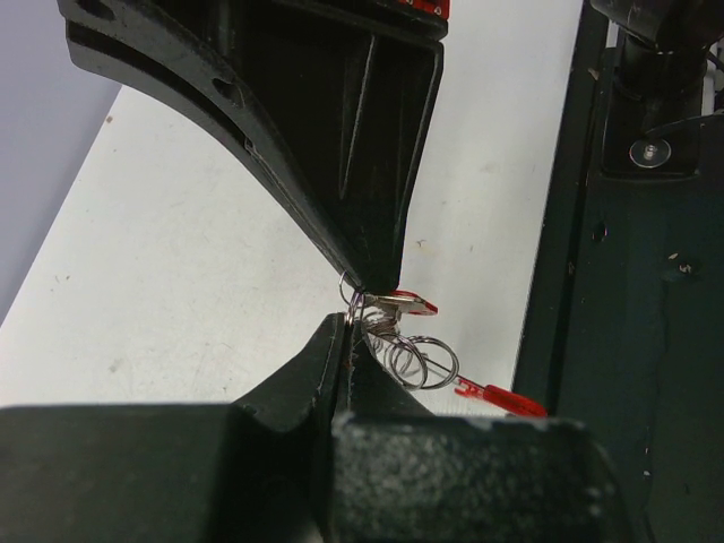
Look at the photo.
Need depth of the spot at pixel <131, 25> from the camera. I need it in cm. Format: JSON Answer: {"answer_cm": 10.3}
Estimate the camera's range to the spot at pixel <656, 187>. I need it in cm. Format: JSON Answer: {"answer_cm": 36.9}
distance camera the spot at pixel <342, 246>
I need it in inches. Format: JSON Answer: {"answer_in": 5.6}
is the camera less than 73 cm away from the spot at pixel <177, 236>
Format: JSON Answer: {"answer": true}
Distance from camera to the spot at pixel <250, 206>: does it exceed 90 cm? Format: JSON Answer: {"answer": false}
